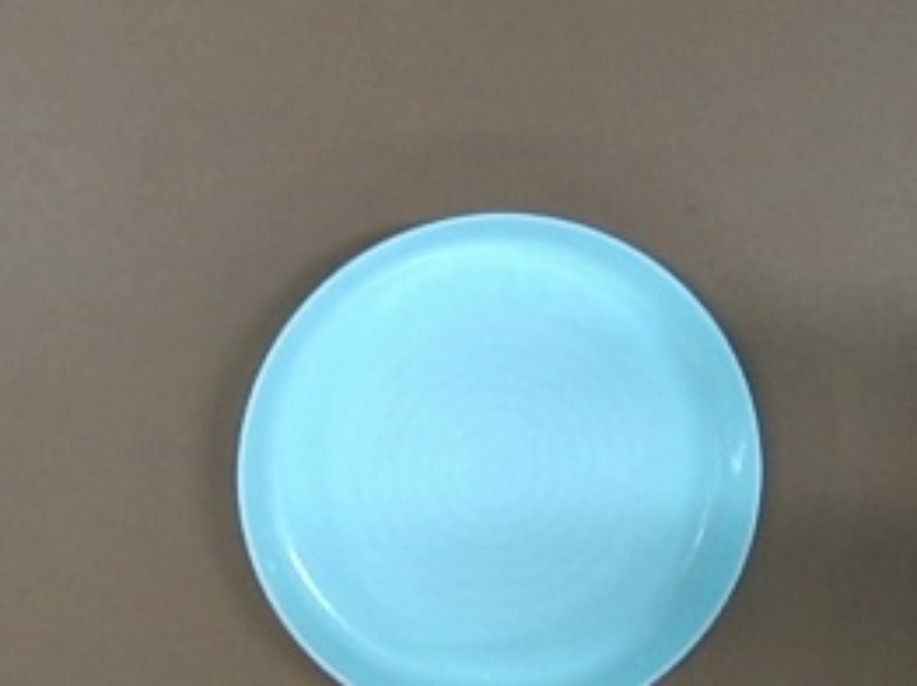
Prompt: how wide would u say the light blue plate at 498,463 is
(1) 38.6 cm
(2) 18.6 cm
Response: 2

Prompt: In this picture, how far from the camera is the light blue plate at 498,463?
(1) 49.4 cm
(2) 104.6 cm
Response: 1

